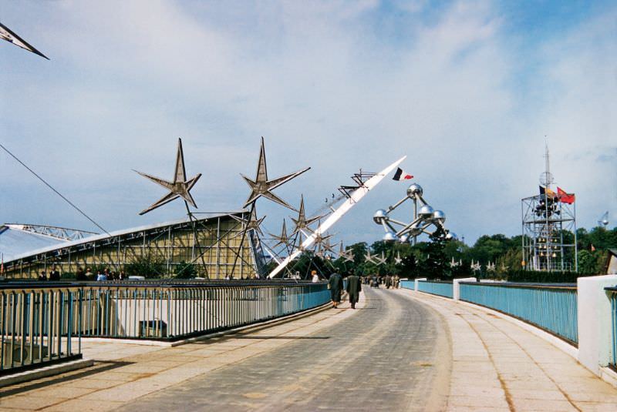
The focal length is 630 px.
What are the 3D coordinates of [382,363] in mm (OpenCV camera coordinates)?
(1214, 2566, 10336)

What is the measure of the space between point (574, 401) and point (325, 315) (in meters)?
15.5

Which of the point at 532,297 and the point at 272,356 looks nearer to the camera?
the point at 272,356

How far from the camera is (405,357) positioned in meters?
11.0

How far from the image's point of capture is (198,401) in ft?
23.7

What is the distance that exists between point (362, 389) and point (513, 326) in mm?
10490

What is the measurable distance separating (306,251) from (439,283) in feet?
82.6

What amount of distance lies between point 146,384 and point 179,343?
4.37m

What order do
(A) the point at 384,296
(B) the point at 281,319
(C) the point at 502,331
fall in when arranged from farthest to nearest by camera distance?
(A) the point at 384,296, (B) the point at 281,319, (C) the point at 502,331

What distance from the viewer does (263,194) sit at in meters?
29.8

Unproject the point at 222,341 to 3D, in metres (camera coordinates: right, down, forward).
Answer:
(-1.83, 2.89, 13.50)

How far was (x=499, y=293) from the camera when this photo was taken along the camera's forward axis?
890 inches

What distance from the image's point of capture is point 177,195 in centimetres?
3048

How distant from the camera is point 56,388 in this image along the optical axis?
26.0ft

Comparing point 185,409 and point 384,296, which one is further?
point 384,296

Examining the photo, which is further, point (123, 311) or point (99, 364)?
point (123, 311)

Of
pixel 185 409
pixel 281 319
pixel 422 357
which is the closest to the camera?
pixel 185 409

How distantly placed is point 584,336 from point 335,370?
387 centimetres

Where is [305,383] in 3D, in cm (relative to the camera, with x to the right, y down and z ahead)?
(-5, 235, 836)

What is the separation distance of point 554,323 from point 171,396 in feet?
29.8

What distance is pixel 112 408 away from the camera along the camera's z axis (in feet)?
22.4

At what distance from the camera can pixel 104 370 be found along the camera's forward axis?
9.34 m

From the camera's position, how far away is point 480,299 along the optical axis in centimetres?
2744
